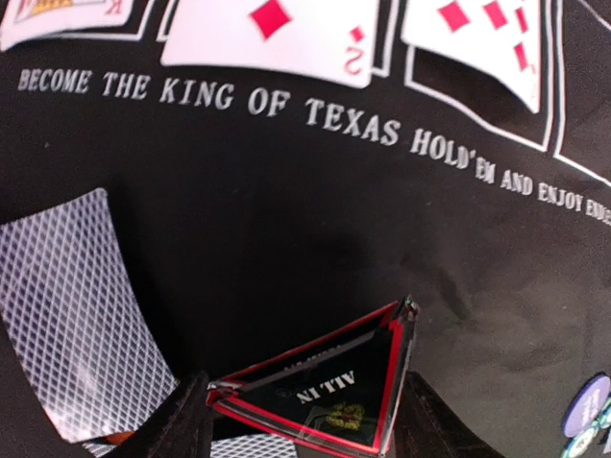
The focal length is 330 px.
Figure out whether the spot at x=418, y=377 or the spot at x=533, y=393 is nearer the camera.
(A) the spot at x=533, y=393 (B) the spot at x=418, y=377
(B)
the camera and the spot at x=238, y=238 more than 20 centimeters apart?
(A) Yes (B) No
(B)
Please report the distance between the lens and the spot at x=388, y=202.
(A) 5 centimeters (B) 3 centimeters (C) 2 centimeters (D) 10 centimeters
(D)
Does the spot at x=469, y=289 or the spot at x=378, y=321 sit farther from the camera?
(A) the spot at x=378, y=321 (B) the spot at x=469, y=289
(B)
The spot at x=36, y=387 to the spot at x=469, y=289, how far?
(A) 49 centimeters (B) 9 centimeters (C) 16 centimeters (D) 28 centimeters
(C)
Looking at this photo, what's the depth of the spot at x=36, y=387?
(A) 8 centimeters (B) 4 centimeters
(A)
